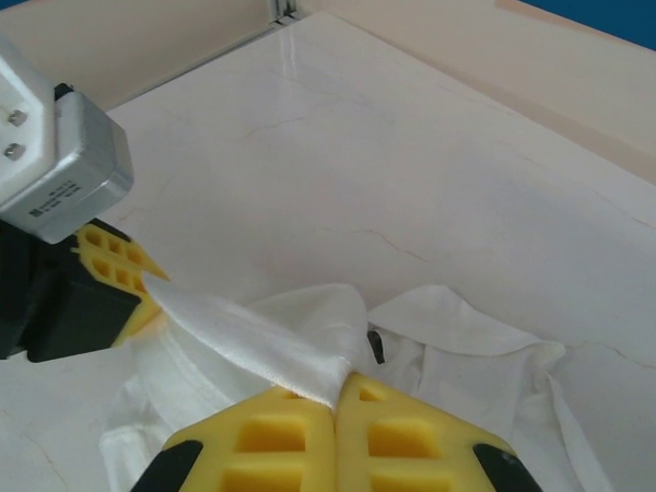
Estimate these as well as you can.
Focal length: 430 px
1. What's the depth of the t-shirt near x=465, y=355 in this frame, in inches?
15.2 in
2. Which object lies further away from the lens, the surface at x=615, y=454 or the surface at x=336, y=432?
the surface at x=615, y=454
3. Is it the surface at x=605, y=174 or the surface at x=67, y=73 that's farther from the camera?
the surface at x=67, y=73
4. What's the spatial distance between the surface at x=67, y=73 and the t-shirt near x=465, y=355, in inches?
25.1 in
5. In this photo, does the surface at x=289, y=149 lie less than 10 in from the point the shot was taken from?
no
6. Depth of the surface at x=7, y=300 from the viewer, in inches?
6.1 in
